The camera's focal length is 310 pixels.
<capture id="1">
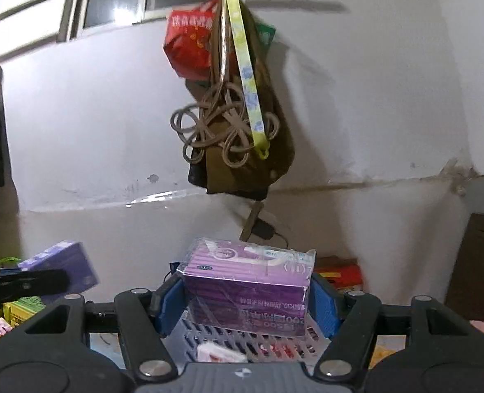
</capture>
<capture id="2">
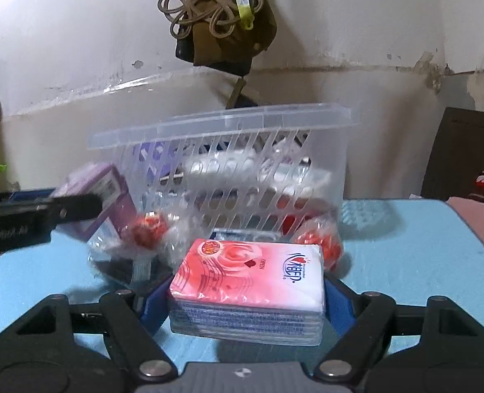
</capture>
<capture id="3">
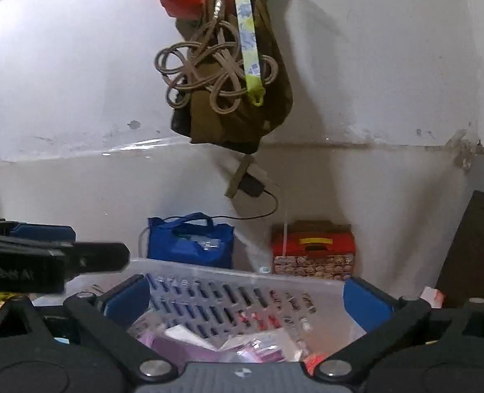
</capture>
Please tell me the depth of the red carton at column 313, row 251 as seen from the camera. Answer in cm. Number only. 90.1
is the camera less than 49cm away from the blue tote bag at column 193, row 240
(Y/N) N
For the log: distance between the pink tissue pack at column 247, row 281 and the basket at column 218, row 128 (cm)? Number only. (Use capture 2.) 15.5
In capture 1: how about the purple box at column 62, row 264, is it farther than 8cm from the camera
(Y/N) Y
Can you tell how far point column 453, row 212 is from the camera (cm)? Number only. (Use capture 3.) 92.9
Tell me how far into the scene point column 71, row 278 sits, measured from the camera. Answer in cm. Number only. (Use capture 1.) 20.0
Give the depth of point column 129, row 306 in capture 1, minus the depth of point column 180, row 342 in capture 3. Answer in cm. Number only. -19.5
